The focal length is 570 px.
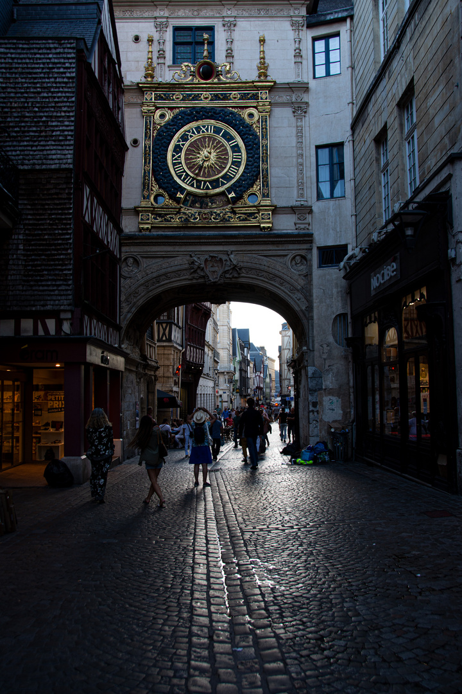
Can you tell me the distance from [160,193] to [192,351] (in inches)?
935

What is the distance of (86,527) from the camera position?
7.26 meters

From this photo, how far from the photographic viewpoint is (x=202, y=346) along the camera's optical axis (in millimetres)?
45438

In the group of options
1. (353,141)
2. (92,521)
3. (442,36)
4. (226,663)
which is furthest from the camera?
(353,141)

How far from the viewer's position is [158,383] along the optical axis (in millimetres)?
31875

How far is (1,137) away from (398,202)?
852 centimetres

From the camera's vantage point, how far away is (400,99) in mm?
11945

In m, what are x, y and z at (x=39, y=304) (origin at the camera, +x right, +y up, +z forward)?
(-4.05, 0.90, 11.96)

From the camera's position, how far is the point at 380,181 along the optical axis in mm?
14219

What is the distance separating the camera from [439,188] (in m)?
9.43

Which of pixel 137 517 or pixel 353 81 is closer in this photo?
pixel 137 517

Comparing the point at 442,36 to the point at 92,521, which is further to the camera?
the point at 442,36

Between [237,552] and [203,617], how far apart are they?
1.84 metres

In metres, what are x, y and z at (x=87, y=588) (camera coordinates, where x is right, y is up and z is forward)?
(-1.24, -2.08, 4.87)

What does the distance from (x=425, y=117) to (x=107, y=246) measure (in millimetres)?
8841

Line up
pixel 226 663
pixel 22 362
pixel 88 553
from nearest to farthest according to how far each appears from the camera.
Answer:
pixel 226 663
pixel 88 553
pixel 22 362

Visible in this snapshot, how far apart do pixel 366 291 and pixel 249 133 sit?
7.06 m

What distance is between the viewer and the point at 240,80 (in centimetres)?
1811

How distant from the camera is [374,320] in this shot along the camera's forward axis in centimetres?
1386

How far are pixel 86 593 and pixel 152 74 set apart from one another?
56.8 feet

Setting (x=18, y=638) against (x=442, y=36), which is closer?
(x=18, y=638)

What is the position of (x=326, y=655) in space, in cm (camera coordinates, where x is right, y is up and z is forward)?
(60, -194, 355)

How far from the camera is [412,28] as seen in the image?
10953mm
